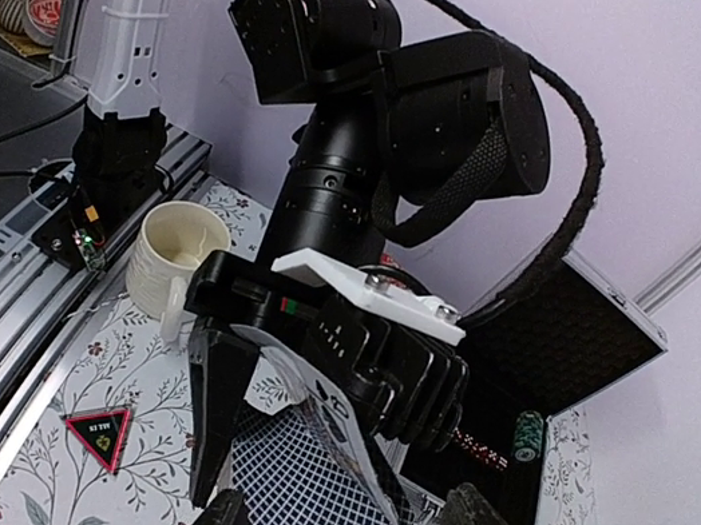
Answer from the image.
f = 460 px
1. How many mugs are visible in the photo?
One mug.
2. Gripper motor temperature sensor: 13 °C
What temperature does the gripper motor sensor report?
13 °C.
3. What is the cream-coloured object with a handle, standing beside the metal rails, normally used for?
Holding drinks.
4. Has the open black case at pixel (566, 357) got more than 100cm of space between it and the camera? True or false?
false
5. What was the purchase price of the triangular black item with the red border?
The photo cannot show its price.
